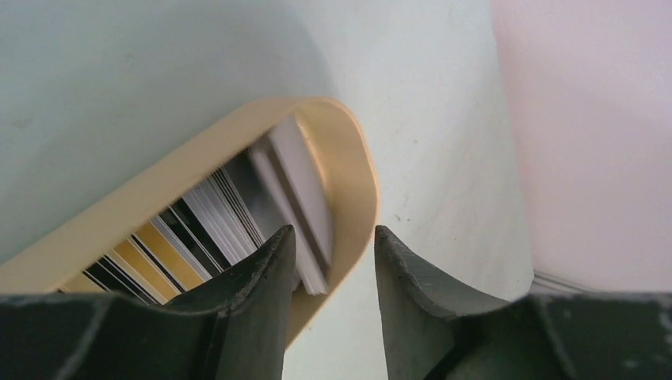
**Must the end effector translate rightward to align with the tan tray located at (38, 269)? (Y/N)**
N

